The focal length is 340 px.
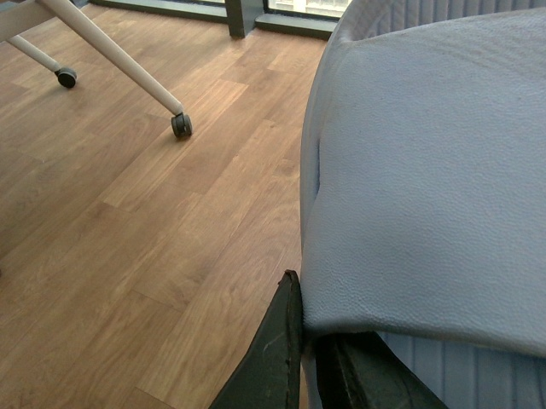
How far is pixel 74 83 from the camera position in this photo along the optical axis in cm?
106.2

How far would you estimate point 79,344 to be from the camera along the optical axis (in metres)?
0.54

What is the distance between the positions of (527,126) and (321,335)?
6.3 centimetres

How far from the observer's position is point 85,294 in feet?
1.95

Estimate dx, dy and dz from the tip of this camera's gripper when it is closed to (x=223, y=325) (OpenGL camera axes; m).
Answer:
(-0.088, -0.164, -0.441)

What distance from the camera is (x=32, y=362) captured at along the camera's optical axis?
529 mm

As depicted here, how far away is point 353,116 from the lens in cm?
9.2

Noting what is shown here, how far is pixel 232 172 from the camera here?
76.2cm

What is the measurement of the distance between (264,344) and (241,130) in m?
0.82

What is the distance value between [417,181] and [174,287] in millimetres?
574

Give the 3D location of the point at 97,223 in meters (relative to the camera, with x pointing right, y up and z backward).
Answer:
(-0.360, -0.030, -0.697)

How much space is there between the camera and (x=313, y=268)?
0.08 m

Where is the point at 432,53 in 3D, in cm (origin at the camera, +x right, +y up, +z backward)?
(4.6, 4.5, -9.7)

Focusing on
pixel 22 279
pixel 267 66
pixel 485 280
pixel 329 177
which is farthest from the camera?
pixel 267 66

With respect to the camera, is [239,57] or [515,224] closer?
[515,224]

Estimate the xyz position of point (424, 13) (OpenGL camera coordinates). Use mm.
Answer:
(64, 83, -142)

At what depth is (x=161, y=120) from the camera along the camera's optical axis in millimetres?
906

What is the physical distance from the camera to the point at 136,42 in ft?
3.97

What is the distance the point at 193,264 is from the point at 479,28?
0.58 m

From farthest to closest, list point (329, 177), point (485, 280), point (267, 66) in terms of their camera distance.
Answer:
point (267, 66)
point (329, 177)
point (485, 280)

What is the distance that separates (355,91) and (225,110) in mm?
858

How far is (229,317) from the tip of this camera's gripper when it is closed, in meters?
0.48

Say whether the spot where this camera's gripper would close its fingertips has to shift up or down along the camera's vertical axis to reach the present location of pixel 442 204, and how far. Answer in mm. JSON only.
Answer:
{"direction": "up", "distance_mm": 22}

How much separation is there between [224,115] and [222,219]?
0.35m

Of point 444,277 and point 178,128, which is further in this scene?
point 178,128

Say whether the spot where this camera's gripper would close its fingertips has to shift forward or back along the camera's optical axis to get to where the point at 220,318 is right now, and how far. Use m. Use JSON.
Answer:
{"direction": "forward", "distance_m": 0.447}

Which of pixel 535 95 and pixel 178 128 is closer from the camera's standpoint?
pixel 535 95
